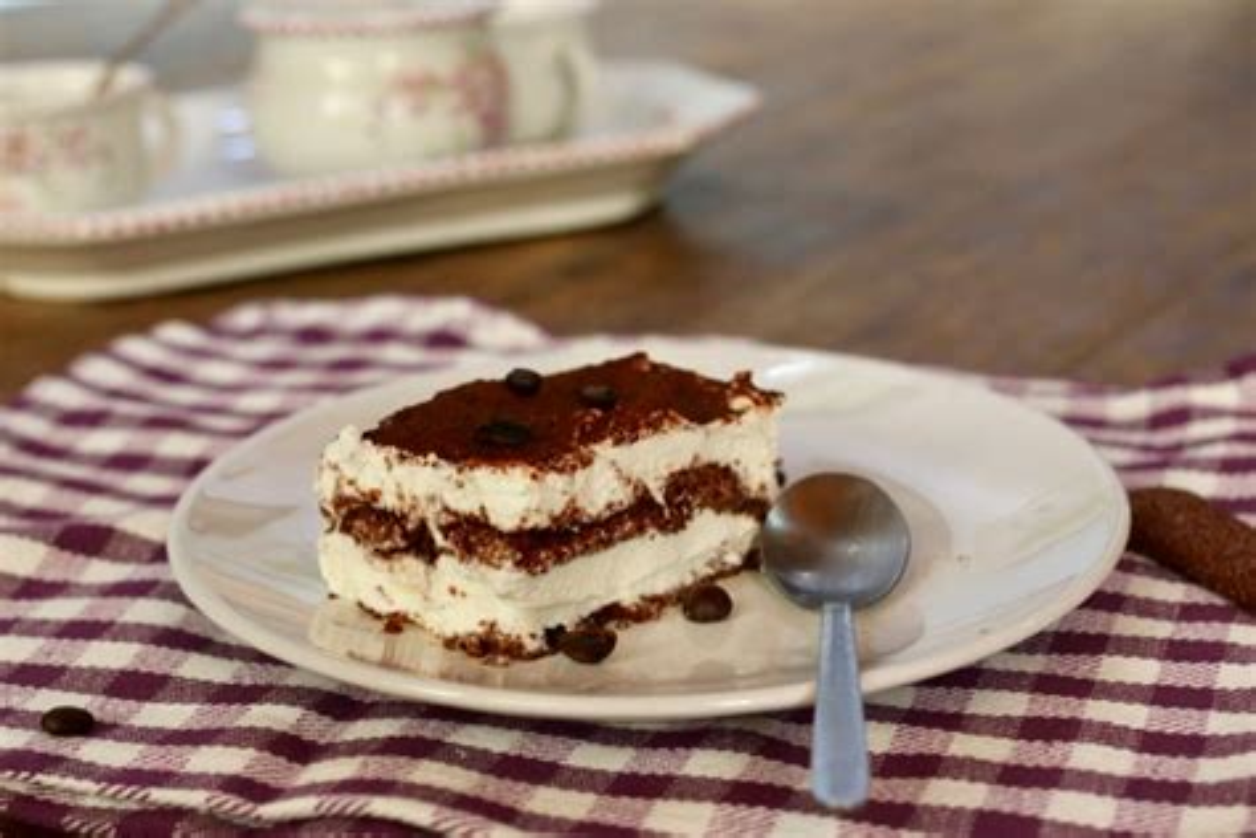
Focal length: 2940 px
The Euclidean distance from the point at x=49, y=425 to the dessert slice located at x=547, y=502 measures 23.0 centimetres.
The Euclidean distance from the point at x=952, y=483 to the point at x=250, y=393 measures 22.5 centimetres.
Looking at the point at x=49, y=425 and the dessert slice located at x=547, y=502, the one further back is the point at x=49, y=425.
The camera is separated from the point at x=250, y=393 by 79.7 centimetres.
